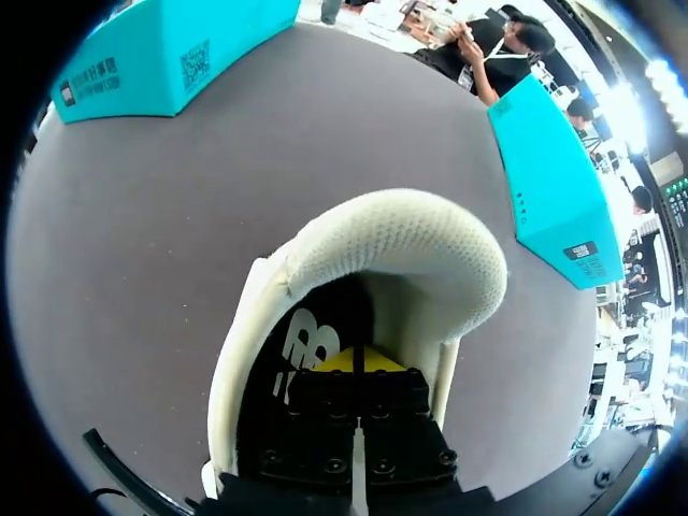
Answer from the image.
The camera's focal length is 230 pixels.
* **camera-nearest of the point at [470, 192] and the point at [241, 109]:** point at [241, 109]
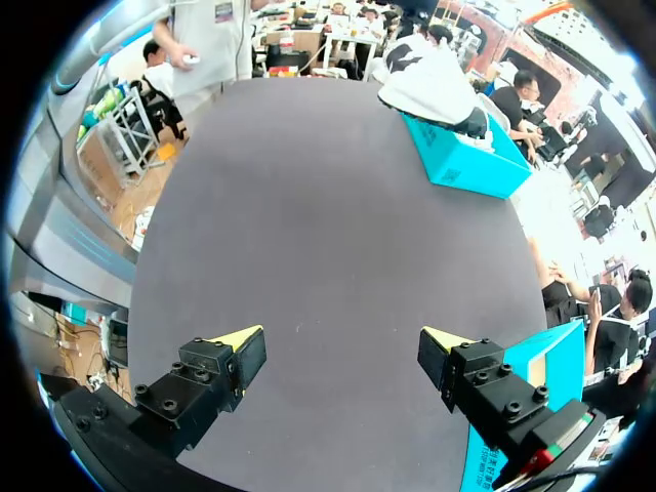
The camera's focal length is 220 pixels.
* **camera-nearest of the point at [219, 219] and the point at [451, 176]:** point at [219, 219]
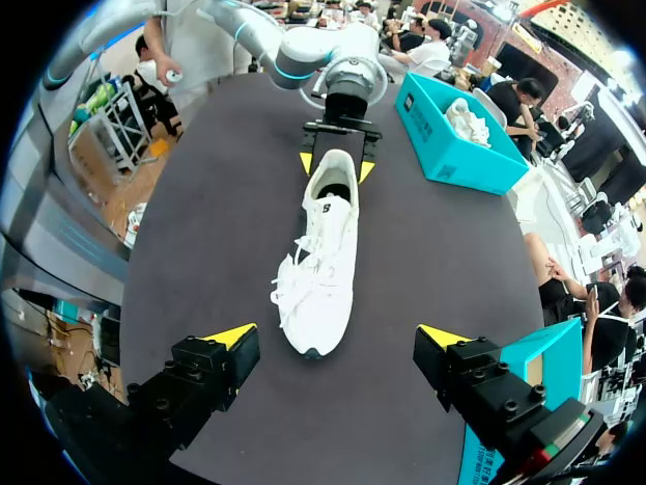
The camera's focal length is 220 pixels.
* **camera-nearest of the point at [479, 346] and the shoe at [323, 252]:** point at [479, 346]
